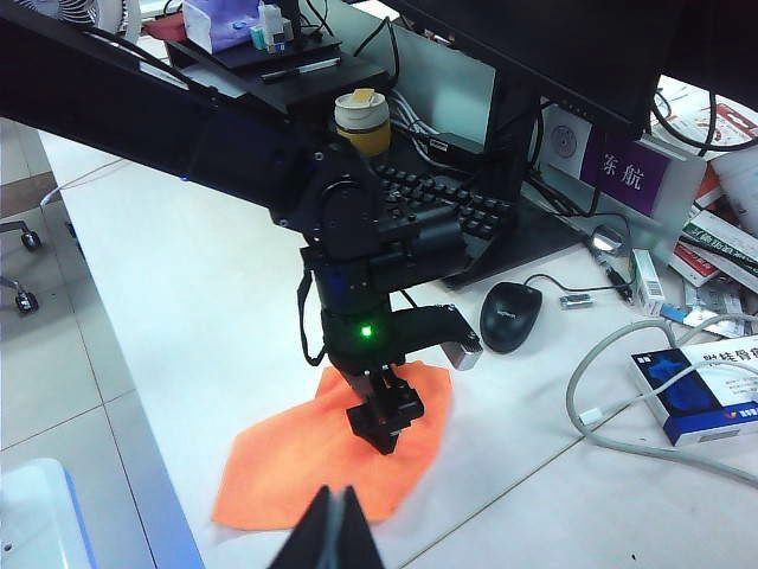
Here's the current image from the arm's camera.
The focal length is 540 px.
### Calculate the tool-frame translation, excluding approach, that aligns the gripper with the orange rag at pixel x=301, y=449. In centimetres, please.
The alignment correction needed for the orange rag at pixel x=301, y=449 in the gripper's frame is 7.6 centimetres left and 31.6 centimetres down.

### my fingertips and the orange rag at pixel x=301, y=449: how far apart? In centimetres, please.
About 43.2 centimetres from the orange rag at pixel x=301, y=449.

